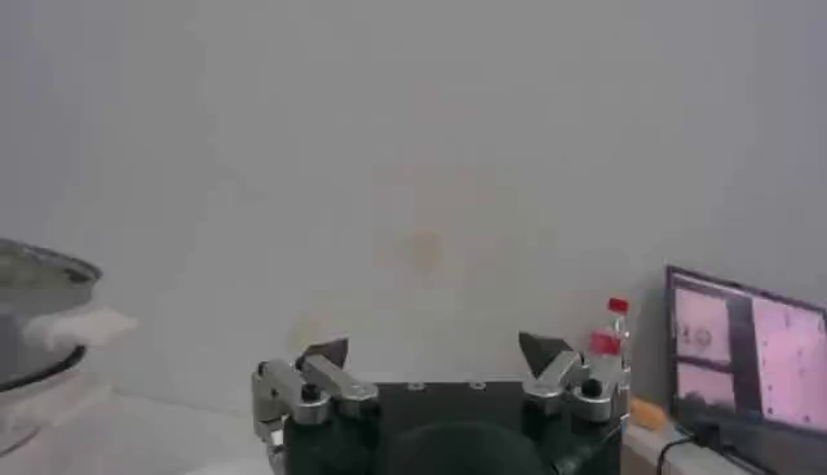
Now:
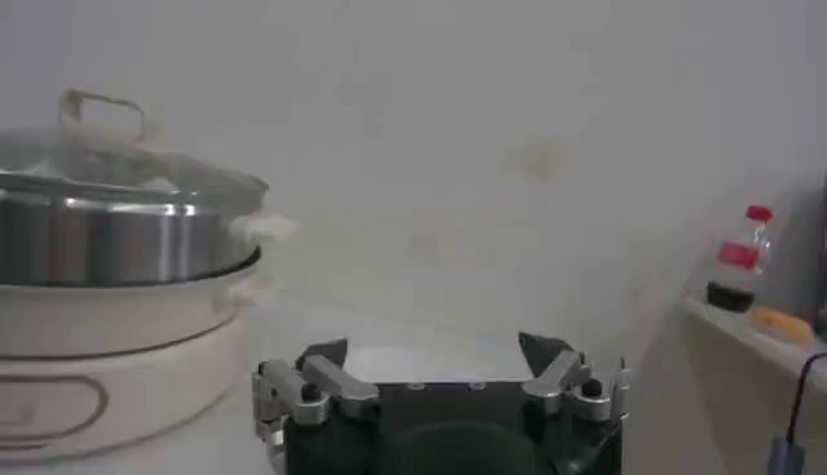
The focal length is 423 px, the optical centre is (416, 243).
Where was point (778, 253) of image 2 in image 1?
[635, 339]
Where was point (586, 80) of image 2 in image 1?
[463, 178]
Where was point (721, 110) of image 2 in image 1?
[580, 211]
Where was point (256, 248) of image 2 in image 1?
[75, 349]
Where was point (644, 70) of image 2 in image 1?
[513, 173]
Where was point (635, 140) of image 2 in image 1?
[509, 234]
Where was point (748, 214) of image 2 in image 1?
[609, 306]
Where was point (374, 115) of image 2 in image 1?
[255, 200]
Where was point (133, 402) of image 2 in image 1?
out of view
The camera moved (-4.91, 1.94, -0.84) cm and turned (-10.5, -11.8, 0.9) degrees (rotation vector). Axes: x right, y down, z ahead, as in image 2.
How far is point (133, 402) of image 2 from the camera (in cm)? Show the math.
Same point in image 1: out of view, so can't triangulate
Depth ~ 33.8 cm
